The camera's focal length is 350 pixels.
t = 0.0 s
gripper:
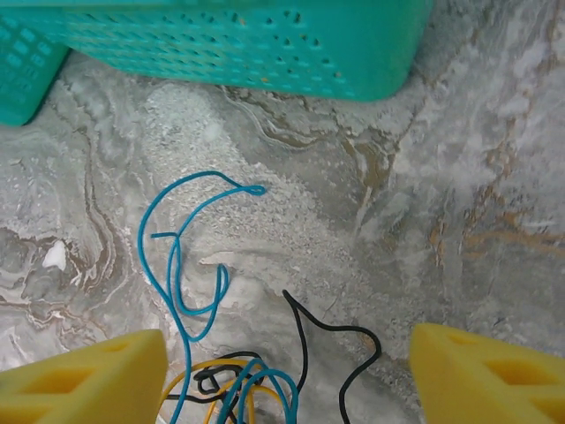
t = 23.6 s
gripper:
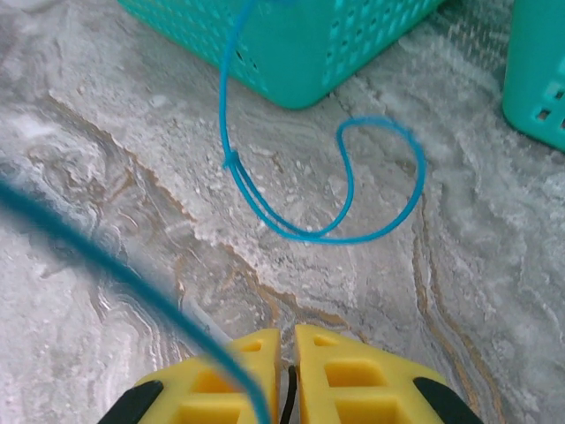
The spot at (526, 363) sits 11.1 centimeters from the camera.
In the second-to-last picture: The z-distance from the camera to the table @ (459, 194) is 13.7 centimeters.
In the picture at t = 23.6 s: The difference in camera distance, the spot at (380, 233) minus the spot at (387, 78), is -5.0 centimeters.
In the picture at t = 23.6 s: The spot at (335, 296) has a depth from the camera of 13.1 centimeters.
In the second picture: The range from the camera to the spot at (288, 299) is 13.3 centimeters.
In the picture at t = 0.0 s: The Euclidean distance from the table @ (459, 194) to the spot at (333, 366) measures 8.5 centimeters.
